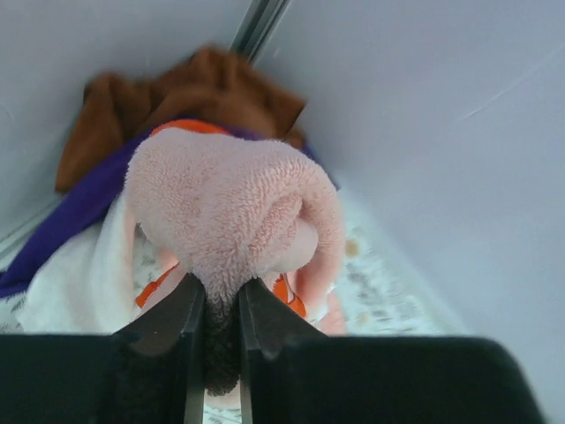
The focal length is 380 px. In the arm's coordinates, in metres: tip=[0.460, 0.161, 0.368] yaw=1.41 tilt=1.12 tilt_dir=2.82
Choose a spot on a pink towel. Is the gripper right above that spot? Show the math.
Pink towel: at (235, 205)
Where the gripper would land: (223, 265)
Offset right in the image ≈ -0.011 m, ignoring height (the point only appears right of the landing spot because of the viewpoint)
Offset up in the image ≈ 0.012 m
Image right, in the arm's axes = (cos(yaw), sin(yaw)) = (cos(1.41), sin(1.41)) = (0.160, 0.987)
Image up, in the arm's axes = (-sin(yaw), cos(yaw)) = (-0.987, 0.160)
Move = offset right × image right + offset up × image up = -0.011 × (0.160, 0.987) + 0.012 × (-0.987, 0.160) = (-0.014, -0.009) m
Goal = tip + move = (0.460, 0.161) + (-0.014, -0.009) = (0.446, 0.152) m
Length of the move = √((-0.014)² + (-0.009)²) = 0.017 m
Lined up (within 0.02 m)? 0.017 < 0.02, so yes
